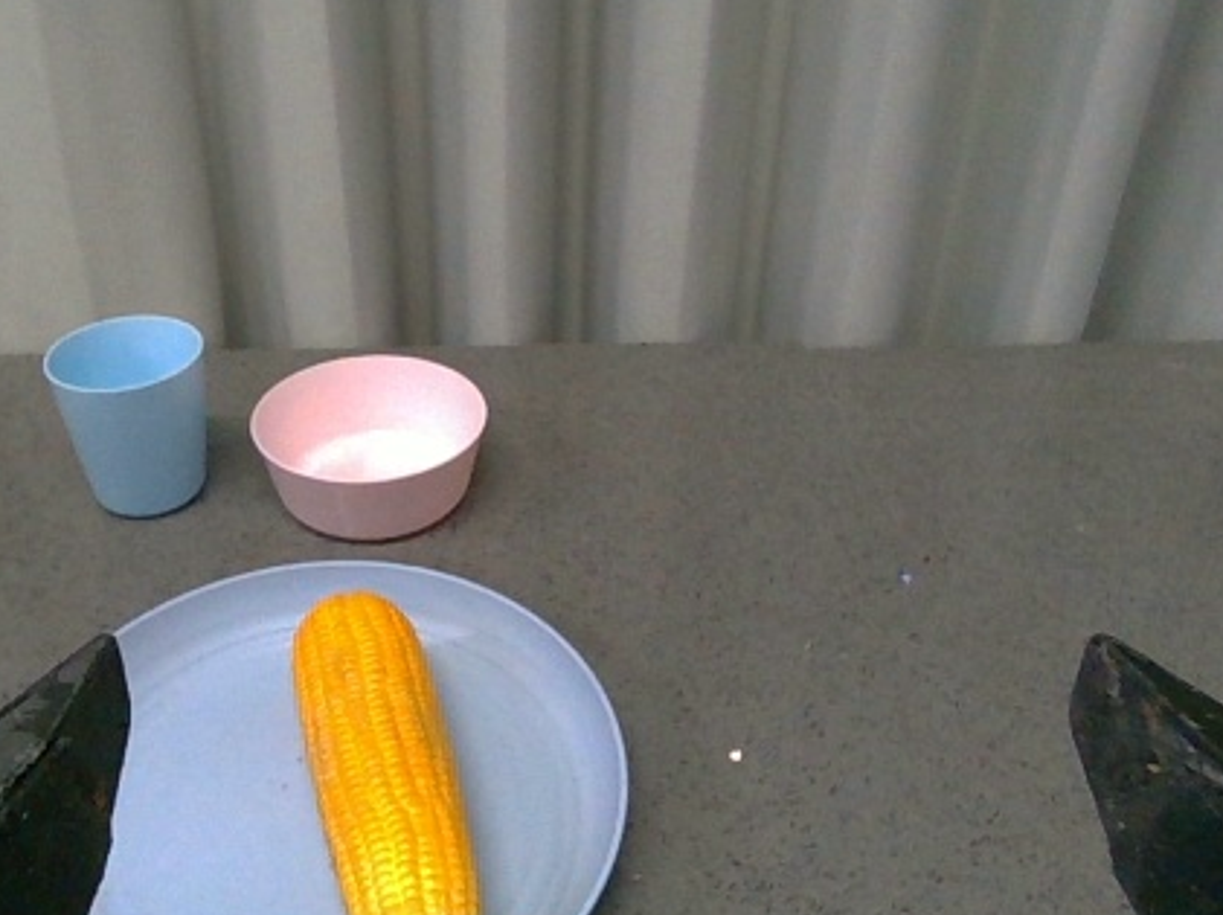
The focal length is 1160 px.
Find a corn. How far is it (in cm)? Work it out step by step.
Position in the image: (379, 747)
Endpoints: (321, 804), (457, 776)
Span in the image = √((457 − 321)² + (804 − 776)²) = 139 px
True span ≈ 4.6 cm
Depth = focal length × true span / span in the image = 1160 × 4.6 / 139 = 38.4 cm
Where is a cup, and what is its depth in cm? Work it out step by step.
Position in the image: (161, 472)
Endpoints: (124, 318), (124, 515)
Span in the image = 515 − 318 = 197 px
True span ≈ 10.4 cm
Depth = focal length × true span / span in the image = 1160 × 10.4 / 197 = 61.2 cm
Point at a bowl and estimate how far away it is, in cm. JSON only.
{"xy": [367, 437], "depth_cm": 63.8}
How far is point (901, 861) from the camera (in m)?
0.402
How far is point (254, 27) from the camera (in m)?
0.661
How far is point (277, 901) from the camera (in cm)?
38.6
